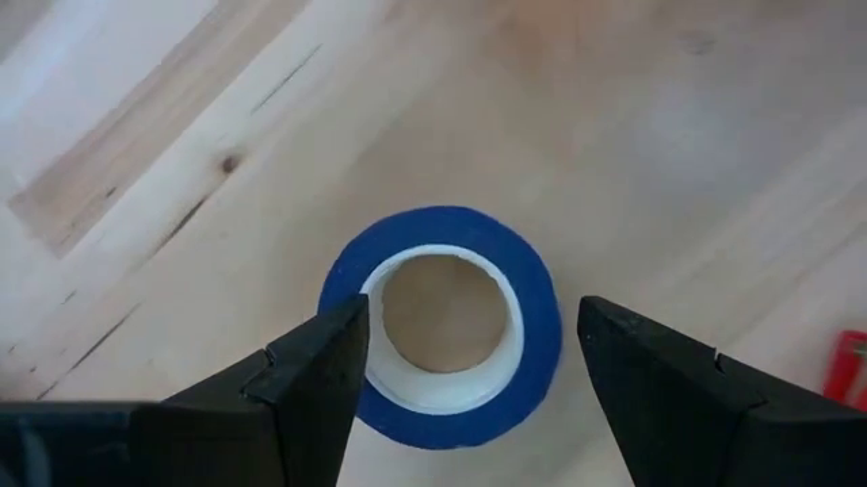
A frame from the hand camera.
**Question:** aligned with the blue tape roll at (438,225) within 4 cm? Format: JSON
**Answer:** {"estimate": true}

